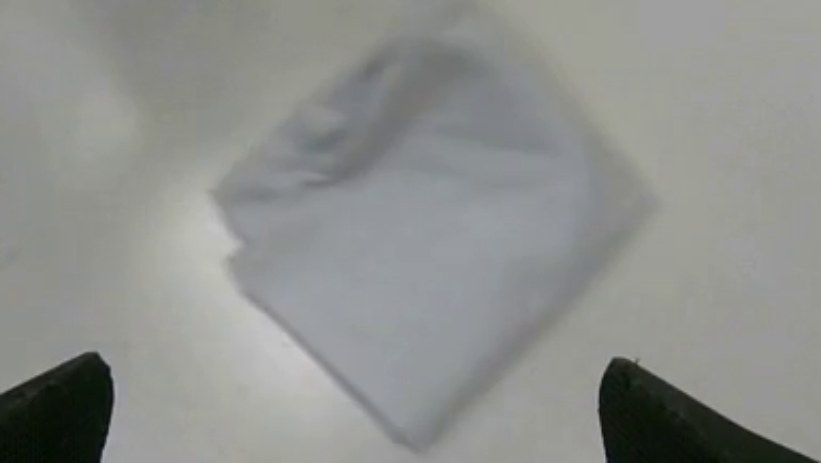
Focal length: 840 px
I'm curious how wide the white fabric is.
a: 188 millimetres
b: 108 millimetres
a
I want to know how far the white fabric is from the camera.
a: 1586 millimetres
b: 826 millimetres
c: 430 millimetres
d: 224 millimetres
c
